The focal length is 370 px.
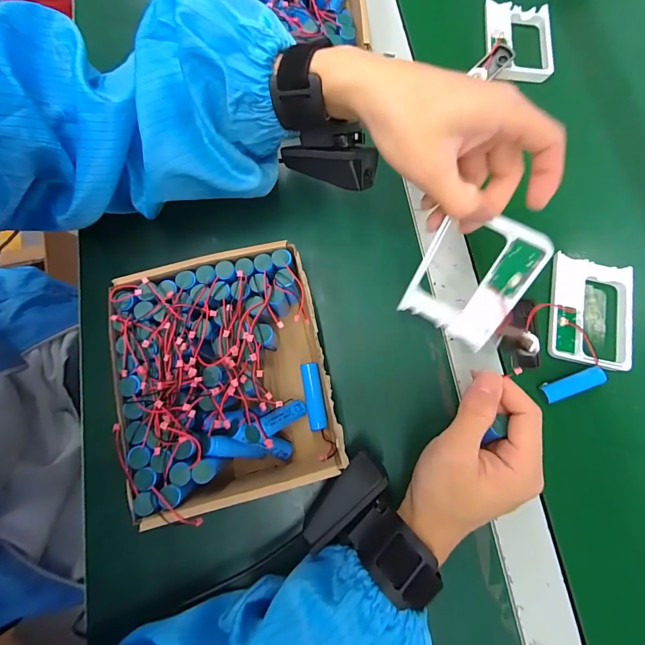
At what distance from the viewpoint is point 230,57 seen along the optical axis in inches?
8.02

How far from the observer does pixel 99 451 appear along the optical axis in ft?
1.075

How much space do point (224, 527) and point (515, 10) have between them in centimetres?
58.4

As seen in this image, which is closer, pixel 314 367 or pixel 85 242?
pixel 314 367

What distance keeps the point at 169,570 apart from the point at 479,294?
0.308 metres

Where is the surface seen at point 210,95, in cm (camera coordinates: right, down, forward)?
(-6.9, -14.3, 21.9)

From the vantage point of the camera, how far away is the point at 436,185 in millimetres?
197

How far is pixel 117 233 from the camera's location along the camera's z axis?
328 millimetres

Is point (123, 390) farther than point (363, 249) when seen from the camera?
No

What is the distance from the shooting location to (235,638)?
224 millimetres

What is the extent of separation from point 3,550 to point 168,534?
16.8cm

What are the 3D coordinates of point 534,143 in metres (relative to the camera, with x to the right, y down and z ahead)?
(0.119, -0.101, 0.192)

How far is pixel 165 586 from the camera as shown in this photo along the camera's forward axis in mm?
293

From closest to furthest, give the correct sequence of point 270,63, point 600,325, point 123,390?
1. point 270,63
2. point 123,390
3. point 600,325

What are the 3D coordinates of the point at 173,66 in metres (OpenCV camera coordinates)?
(-0.094, -0.162, 0.222)

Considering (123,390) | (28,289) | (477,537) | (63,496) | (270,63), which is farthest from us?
(28,289)

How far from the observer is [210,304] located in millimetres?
264

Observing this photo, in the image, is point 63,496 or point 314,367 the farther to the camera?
point 63,496

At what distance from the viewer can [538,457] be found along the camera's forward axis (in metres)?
0.221

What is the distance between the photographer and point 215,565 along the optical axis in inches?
11.64

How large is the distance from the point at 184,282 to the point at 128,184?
0.301 feet

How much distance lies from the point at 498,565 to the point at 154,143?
38.2 cm

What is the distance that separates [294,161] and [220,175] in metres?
0.055
